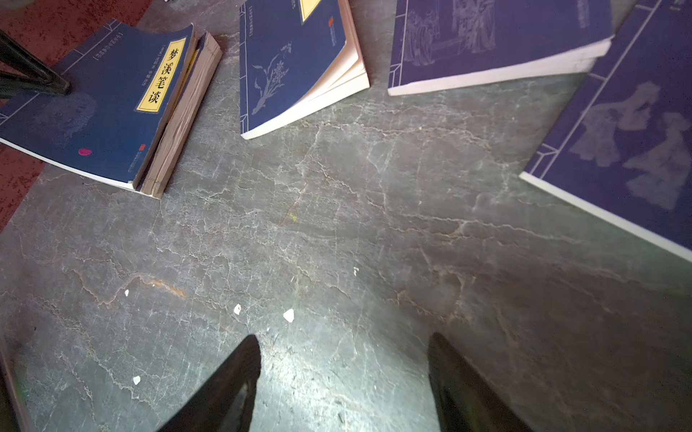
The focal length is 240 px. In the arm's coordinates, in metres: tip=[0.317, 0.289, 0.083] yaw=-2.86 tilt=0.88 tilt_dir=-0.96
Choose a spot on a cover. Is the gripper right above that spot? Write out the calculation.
Cover: at (90, 131)
Going straight down, the gripper lands at: (382, 335)
Error right in the image ≈ -0.294 m
Error up in the image ≈ 0.181 m
Image right, in the arm's axes = (cos(yaw), sin(yaw)) = (cos(-2.86), sin(-2.86)) = (-0.961, -0.278)
Image up, in the arm's axes = (-sin(yaw), cos(yaw)) = (0.278, -0.961)
Move = error right × image right + error up × image up = -0.294 × (-0.961, -0.278) + 0.181 × (0.278, -0.961) = (0.333, -0.092) m
Target = tip + move = (0.317, 0.289) + (0.333, -0.092) = (0.650, 0.197) m
Distance to move = √(0.333² + (-0.092)²) = 0.345 m
Lined up (within 0.02 m)? 0.345 ≥ 0.02, so no
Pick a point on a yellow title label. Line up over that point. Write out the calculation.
Yellow title label: at (152, 99)
Going straight down, the gripper lands at: (382, 335)
Error right in the image ≈ -0.231 m
Error up in the image ≈ 0.214 m
Image right, in the arm's axes = (cos(yaw), sin(yaw)) = (cos(-2.86), sin(-2.86)) = (-0.961, -0.278)
Image up, in the arm's axes = (-sin(yaw), cos(yaw)) = (0.278, -0.961)
Move = error right × image right + error up × image up = -0.231 × (-0.961, -0.278) + 0.214 × (0.278, -0.961) = (0.281, -0.141) m
Target = tip + move = (0.317, 0.289) + (0.281, -0.141) = (0.598, 0.148) m
Distance to move = √(0.281² + (-0.141)²) = 0.314 m
Lined up to begin with (within 0.02 m)? 0.314 ≥ 0.02, so no
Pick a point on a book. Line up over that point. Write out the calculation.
Book: at (301, 57)
Going straight down, the gripper lands at: (382, 335)
Error right in the image ≈ -0.055 m
Error up in the image ≈ 0.214 m
Image right, in the arm's axes = (cos(yaw), sin(yaw)) = (cos(-2.86), sin(-2.86)) = (-0.961, -0.278)
Image up, in the arm's axes = (-sin(yaw), cos(yaw)) = (0.278, -0.961)
Move = error right × image right + error up × image up = -0.055 × (-0.961, -0.278) + 0.214 × (0.278, -0.961) = (0.112, -0.190) m
Target = tip + move = (0.317, 0.289) + (0.112, -0.190) = (0.429, 0.099) m
Distance to move = √(0.112² + (-0.190)²) = 0.221 m
Lined up to begin with (within 0.02 m)? 0.221 ≥ 0.02, so no
